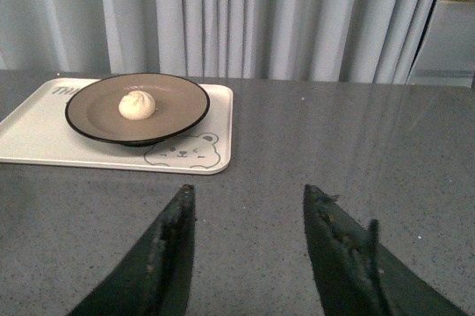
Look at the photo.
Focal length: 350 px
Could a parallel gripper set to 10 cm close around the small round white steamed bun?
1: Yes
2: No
1

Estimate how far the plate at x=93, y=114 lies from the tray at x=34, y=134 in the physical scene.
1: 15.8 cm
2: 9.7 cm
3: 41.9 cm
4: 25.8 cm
2

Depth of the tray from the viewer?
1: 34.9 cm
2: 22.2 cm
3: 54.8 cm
3

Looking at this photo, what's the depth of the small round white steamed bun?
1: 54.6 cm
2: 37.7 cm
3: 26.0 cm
1

